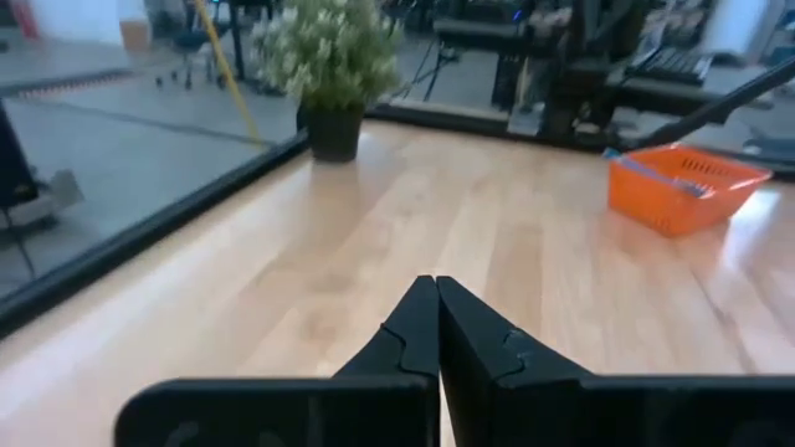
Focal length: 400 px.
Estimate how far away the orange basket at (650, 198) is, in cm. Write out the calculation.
Real span ≈ 15.2 cm
Edge pixels: (610, 171), (736, 209)
Span in the image = √((736 - 610)² + (209 - 171)²) = 132 px
Depth = focal length · real span / span in the image = 400 · 15.2 / 132 = 46.1 cm
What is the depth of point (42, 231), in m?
1.877
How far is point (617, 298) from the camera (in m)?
0.343
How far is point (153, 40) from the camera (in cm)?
422.6
